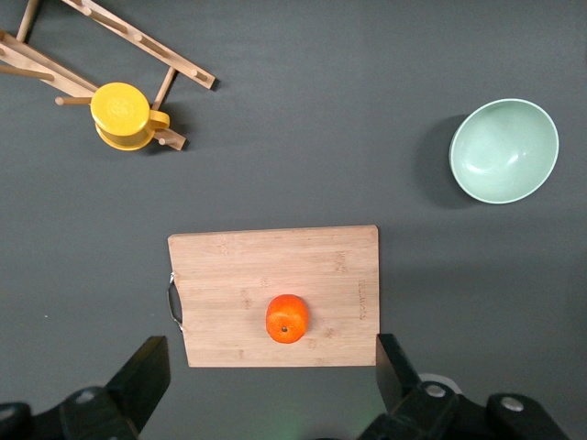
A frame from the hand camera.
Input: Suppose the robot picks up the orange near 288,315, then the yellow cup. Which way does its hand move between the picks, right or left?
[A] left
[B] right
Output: A
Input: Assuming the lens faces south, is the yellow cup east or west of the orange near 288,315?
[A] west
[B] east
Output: B
